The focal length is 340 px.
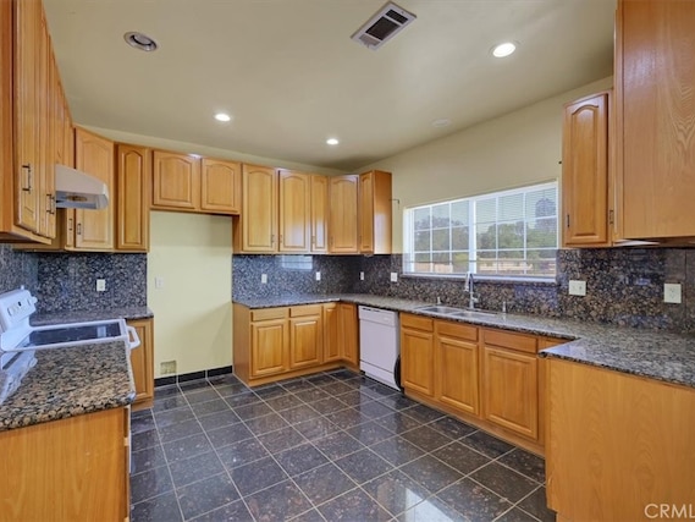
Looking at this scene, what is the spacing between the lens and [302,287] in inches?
176

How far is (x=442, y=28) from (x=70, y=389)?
242 centimetres

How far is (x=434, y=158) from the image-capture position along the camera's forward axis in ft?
12.1

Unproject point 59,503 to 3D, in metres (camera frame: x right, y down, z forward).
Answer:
(-0.94, 0.78, 1.09)

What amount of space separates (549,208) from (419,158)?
1.52 m

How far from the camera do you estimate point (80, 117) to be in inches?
116

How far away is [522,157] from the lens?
9.50ft

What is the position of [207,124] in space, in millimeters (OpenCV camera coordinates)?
(-1288, -1254, 3121)

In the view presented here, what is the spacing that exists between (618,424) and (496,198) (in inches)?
82.5

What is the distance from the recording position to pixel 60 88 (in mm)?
2013

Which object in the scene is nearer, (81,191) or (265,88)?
(81,191)

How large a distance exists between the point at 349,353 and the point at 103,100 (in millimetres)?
3294

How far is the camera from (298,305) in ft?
12.3

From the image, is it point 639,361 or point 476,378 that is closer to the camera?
point 639,361

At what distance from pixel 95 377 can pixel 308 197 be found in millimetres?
3085

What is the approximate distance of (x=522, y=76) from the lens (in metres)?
2.39

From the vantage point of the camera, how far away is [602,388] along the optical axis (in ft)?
5.20

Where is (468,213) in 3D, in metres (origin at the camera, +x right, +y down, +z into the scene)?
(1.19, -0.47, 3.43)

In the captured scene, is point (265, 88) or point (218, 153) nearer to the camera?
point (265, 88)

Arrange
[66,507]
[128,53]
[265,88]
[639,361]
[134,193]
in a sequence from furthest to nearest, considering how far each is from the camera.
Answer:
[134,193] → [265,88] → [128,53] → [639,361] → [66,507]

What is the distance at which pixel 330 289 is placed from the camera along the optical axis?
468 cm

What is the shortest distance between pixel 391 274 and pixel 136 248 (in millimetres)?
2709

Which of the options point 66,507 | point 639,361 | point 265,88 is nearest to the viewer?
point 66,507
